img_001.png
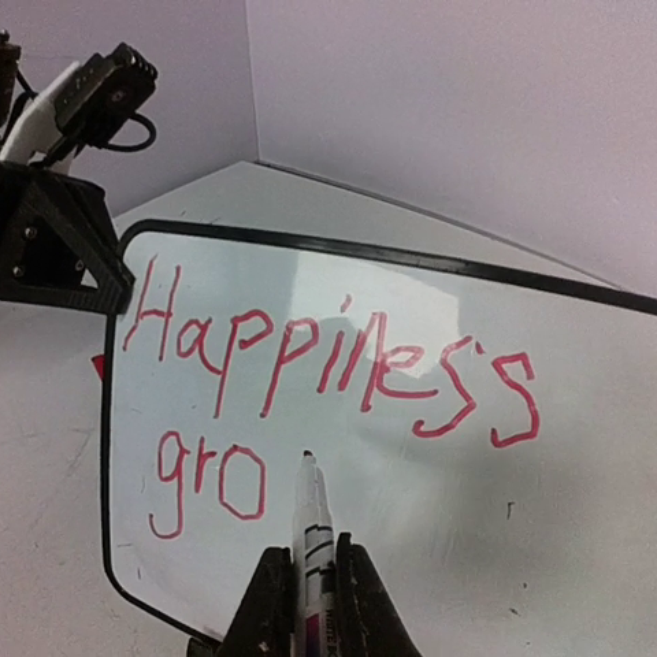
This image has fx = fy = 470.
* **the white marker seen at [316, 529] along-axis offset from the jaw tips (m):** 0.007
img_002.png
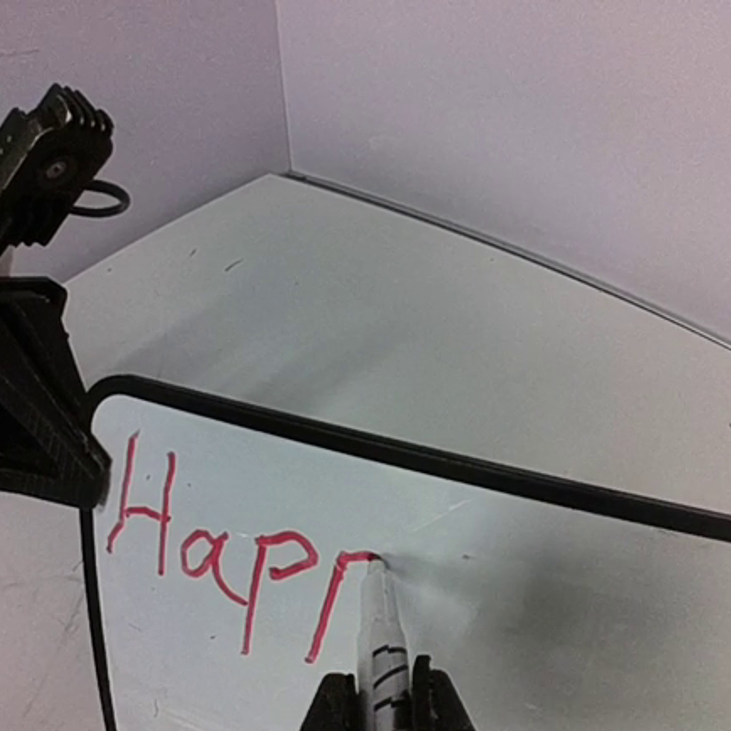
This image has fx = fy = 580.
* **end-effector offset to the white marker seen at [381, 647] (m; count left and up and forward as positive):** (0.002, 0.001, 0.011)
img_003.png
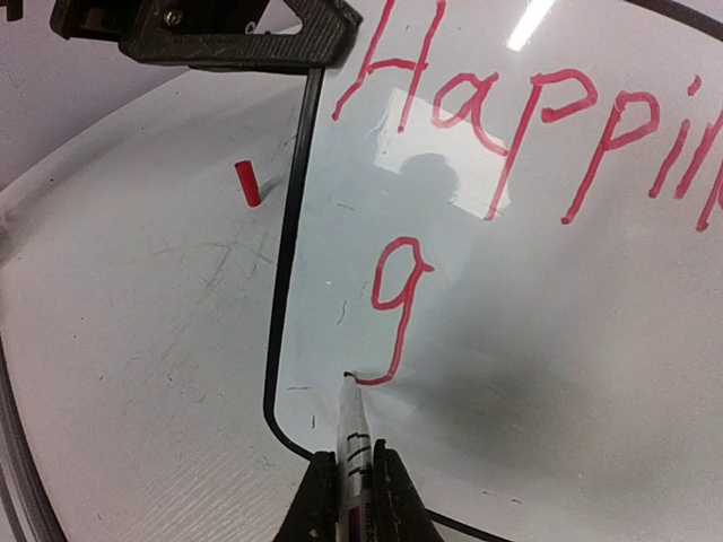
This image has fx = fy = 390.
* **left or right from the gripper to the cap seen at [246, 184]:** left
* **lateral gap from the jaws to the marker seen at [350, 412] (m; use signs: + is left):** 0.003
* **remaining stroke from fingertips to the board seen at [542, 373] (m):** 0.023
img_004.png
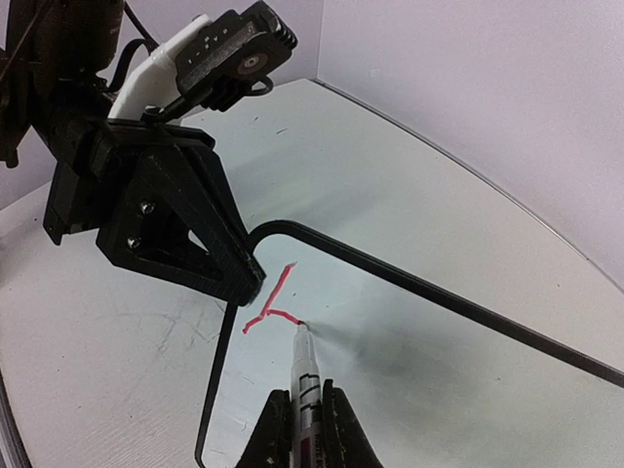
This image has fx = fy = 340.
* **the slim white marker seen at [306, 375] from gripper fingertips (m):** 0.010
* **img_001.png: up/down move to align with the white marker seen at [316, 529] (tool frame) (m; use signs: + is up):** 0.005
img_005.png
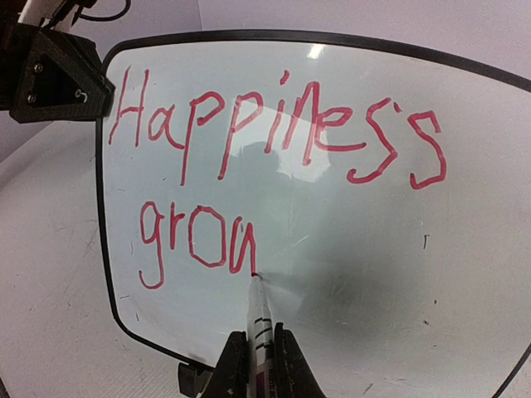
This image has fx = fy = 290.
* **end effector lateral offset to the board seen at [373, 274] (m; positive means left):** -0.052
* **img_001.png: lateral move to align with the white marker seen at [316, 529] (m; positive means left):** 0.001
